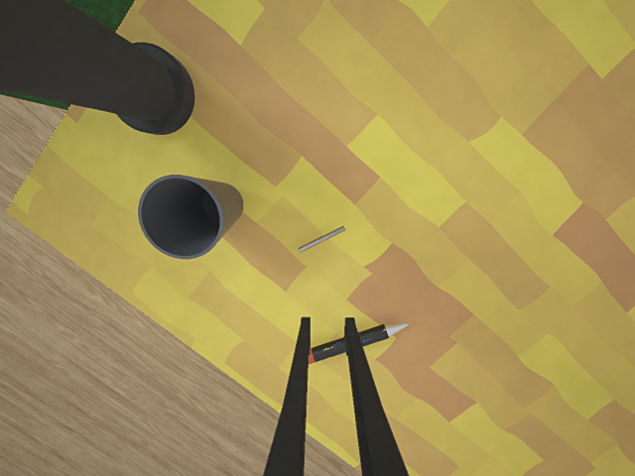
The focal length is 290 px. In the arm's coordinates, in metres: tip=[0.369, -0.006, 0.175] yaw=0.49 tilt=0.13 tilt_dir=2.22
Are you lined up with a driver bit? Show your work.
Driver bit: at (321, 239)
Where the gripper would land: (325, 241)
Gap right in the image ≈ -0.005 m
Gap up in the image ≈ 0.003 m
Image right, in the arm's axes = (cos(yaw), sin(yaw)) = (cos(0.49), sin(0.49)) = (0.882, 0.471)
Image up, in the arm's axes = (-sin(yaw), cos(yaw)) = (-0.471, 0.882)
Move = gap right × image right + gap up × image up = -0.005 × (0.882, 0.471) + 0.003 × (-0.471, 0.882) = (-0.006, 0.000) m
New position = tip + move = (0.369, -0.006) + (-0.006, 0.000) = (0.363, -0.006) m
Length of the move = √((-0.006)² + 0.000²) = 0.006 m
Lined up (within 0.02 m)? 0.006 < 0.02, so yes
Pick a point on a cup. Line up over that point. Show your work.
Cup: at (188, 214)
Where the gripper would land: (325, 241)
Gap right in the image ≈ -0.153 m
Gap up in the image ≈ 0.038 m
Image right, in the arm's axes = (cos(yaw), sin(yaw)) = (cos(0.49), sin(0.49)) = (0.882, 0.471)
Image up, in the arm's axes = (-sin(yaw), cos(yaw)) = (-0.471, 0.882)
Move = gap right × image right + gap up × image up = -0.153 × (0.882, 0.471) + 0.038 × (-0.471, 0.882) = (-0.153, -0.039) m
New position = tip + move = (0.369, -0.006) + (-0.153, -0.039) = (0.216, -0.045) m
Length of the move = √((-0.153)² + (-0.039)²) = 0.158 m
Already lined up (within 0.02 m)? 0.158 ≥ 0.02, so no
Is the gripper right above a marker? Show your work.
Marker: at (365, 336)
Where the gripper would land: (325, 241)
Gap right in the image ≈ 0.053 m
Gap up in the image ≈ -0.124 m
Image right, in the arm's axes = (cos(yaw), sin(yaw)) = (cos(0.49), sin(0.49)) = (0.882, 0.471)
Image up, in the arm's axes = (-sin(yaw), cos(yaw)) = (-0.471, 0.882)
Move = gap right × image right + gap up × image up = 0.053 × (0.882, 0.471) + (-0.124) × (-0.471, 0.882) = (0.105, -0.084) m
New position = tip + move = (0.369, -0.006) + (0.105, -0.084) = (0.474, -0.090) m
Length of the move = √(0.105² + (-0.084)²) = 0.134 m
Lined up (within 0.02 m)? 0.134 ≥ 0.02, so no
